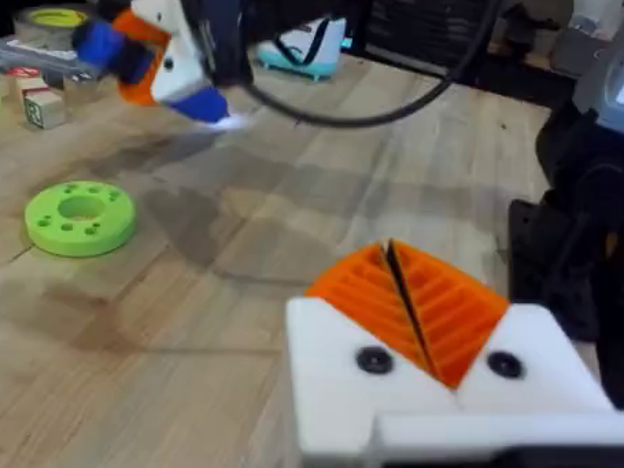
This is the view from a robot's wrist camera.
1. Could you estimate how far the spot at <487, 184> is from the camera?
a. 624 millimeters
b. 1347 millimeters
a
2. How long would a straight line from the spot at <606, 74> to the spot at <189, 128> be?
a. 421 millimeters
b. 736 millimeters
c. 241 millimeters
a
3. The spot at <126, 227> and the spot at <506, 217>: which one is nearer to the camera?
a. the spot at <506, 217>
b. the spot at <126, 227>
b
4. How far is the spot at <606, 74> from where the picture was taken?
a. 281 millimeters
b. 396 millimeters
b
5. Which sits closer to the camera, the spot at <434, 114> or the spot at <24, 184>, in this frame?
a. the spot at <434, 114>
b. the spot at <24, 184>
b
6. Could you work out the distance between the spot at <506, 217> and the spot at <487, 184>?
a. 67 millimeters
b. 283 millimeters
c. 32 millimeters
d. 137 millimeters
a
